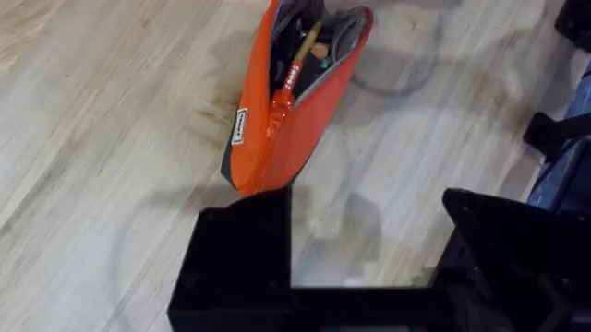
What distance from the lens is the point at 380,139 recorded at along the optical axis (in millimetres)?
407

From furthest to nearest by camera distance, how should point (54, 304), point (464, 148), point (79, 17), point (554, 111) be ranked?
point (554, 111) → point (464, 148) → point (79, 17) → point (54, 304)

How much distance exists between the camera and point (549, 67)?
0.458m

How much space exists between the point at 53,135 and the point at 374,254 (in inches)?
14.62

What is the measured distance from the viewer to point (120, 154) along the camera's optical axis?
357mm

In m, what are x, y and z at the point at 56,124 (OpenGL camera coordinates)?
(-0.246, 0.046, -0.350)

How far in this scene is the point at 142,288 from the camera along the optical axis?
0.346 meters

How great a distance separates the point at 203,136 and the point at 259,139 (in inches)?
4.12

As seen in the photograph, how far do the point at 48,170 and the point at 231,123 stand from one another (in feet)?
0.630

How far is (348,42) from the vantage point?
34.5 cm

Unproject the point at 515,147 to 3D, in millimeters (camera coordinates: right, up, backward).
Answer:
(289, 29, -435)

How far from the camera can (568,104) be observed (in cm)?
45.6

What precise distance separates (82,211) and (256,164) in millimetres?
192

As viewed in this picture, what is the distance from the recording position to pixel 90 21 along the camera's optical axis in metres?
0.368

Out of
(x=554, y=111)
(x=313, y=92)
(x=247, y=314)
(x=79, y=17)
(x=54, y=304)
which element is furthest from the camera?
(x=554, y=111)

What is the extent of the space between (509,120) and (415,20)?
0.586ft

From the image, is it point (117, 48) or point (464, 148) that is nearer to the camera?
point (117, 48)

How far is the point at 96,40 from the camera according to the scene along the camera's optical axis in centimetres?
36.7

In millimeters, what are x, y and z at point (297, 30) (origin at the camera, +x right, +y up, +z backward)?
(5, 149, -361)

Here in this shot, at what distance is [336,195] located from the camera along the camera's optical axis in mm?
390

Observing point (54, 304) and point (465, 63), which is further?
point (465, 63)

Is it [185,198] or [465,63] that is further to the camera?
[465,63]

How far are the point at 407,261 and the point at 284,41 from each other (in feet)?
0.933
